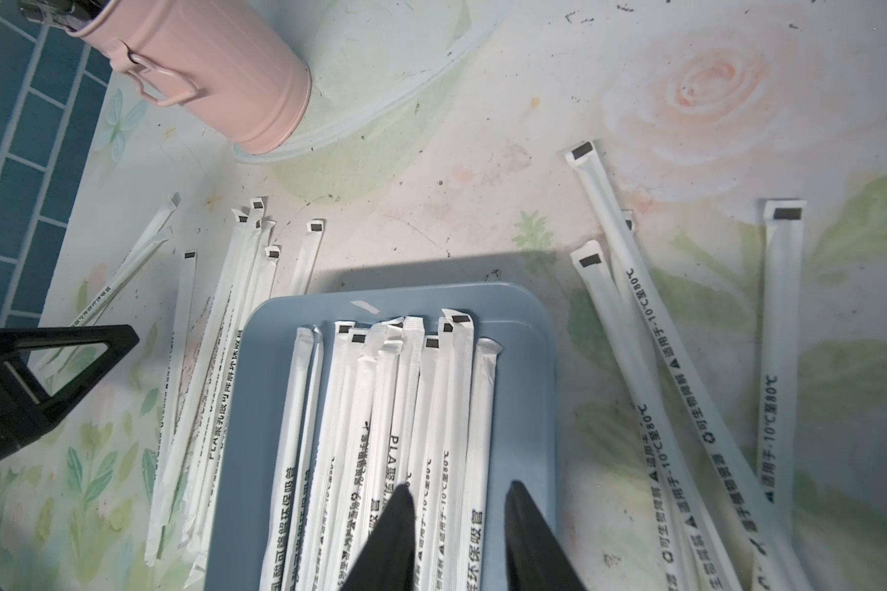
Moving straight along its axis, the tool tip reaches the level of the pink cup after 8 inches.
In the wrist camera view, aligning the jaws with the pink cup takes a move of 7 inches left and 5 inches up.
